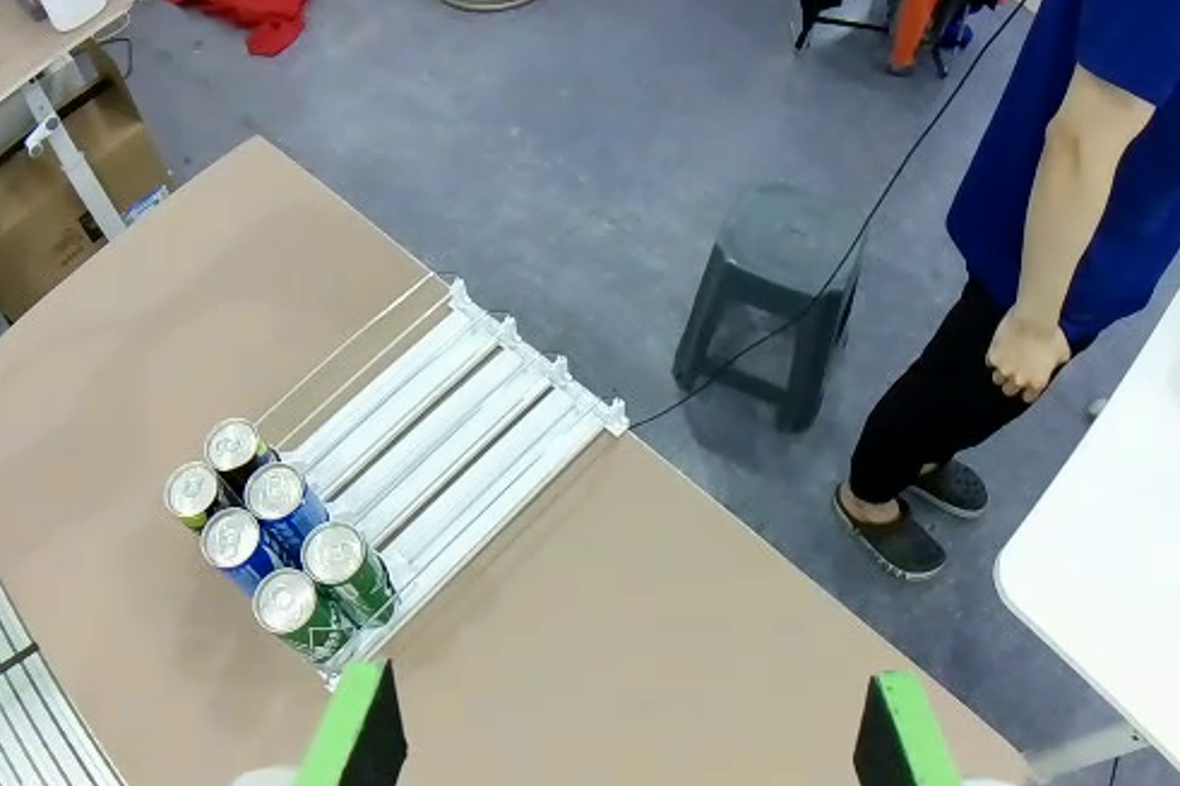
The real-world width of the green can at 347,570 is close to 5.2 centimeters.
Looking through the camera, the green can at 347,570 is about 64.0 centimeters away.
